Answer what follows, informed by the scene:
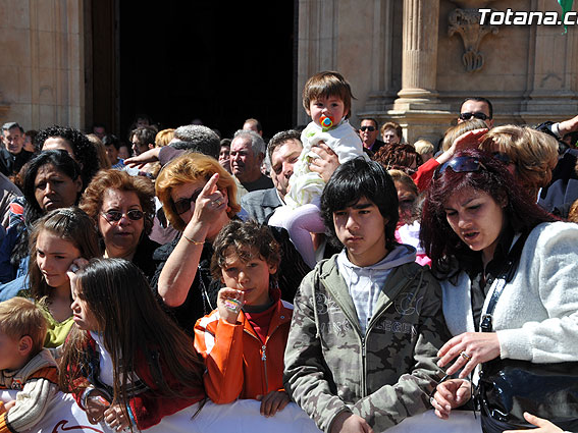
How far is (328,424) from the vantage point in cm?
262

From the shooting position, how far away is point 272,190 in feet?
15.4

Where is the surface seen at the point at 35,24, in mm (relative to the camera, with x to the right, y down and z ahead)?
(-3750, -2832, 10680)

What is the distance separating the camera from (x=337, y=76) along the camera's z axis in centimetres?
414

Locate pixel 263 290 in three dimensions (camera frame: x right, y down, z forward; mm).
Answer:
(-111, 324, 3135)

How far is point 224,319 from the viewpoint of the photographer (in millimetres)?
2932

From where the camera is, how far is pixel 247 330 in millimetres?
3064

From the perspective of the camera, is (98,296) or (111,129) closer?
(98,296)

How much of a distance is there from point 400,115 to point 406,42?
104 cm

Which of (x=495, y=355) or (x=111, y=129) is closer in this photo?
(x=495, y=355)

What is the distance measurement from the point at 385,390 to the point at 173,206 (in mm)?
1432

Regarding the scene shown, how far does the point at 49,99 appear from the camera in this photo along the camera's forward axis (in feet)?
35.7

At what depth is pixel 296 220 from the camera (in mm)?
3541

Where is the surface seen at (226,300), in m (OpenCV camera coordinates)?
(-0.25, 0.34, 2.91)

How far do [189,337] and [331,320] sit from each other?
0.71 m

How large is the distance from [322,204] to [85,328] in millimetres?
1128

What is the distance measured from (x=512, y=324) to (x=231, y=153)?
3.88 metres

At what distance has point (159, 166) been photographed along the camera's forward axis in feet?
18.3

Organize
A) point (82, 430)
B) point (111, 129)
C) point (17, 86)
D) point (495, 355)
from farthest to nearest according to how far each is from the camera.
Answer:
point (111, 129)
point (17, 86)
point (82, 430)
point (495, 355)

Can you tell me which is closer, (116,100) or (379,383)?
(379,383)

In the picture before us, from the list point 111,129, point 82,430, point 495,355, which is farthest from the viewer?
point 111,129

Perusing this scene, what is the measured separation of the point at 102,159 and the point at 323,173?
219 centimetres

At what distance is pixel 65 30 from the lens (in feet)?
35.7
